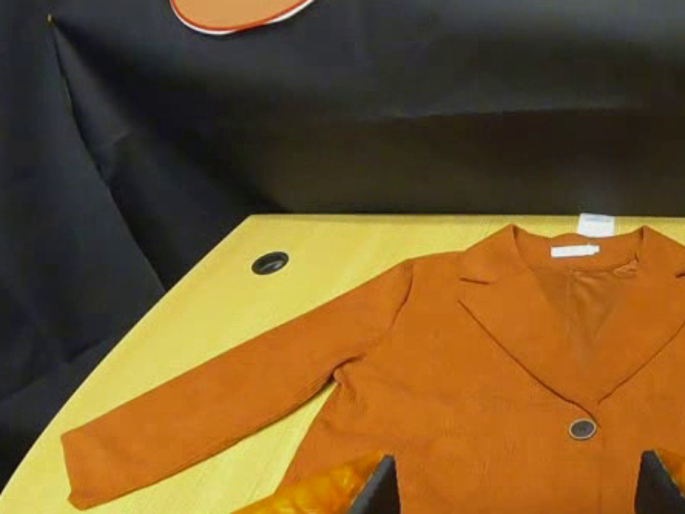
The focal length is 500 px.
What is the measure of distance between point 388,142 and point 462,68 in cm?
14.5

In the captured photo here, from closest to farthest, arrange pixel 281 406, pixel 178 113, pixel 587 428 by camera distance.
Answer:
pixel 587 428, pixel 281 406, pixel 178 113

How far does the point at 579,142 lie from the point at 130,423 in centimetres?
60.7

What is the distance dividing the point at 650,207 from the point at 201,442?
58.1 cm

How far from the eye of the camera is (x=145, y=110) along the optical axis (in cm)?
72.4

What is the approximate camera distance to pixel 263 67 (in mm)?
593

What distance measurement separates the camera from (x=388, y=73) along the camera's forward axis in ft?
1.749

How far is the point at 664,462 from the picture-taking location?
0.107 metres

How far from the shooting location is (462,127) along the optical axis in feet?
1.756

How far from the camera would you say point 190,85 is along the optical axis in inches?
25.83

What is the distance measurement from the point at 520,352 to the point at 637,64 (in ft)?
1.143

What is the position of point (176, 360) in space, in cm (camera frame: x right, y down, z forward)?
(-20.6, 13.2, 55.7)

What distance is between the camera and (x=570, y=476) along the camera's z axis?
29.0 centimetres

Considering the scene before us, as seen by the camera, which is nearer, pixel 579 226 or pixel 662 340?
pixel 662 340

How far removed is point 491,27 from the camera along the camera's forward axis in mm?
443

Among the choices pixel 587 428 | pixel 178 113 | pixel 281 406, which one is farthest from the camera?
pixel 178 113

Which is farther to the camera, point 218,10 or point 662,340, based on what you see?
point 218,10

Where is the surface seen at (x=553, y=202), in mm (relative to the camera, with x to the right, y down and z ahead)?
(256, -78, 563)

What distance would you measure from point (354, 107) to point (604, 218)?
348 millimetres

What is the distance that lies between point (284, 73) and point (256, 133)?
0.378 ft

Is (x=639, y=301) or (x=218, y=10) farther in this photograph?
(x=218, y=10)

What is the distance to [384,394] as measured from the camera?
429mm

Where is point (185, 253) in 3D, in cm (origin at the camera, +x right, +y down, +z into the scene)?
(-29.6, -0.7, 89.0)
